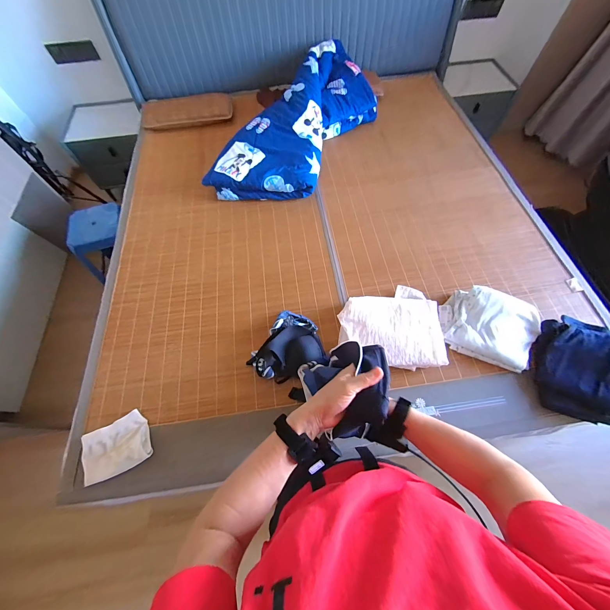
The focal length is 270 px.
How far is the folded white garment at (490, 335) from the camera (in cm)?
87.4
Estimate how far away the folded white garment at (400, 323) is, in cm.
89.6
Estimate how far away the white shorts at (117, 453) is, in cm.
76.4
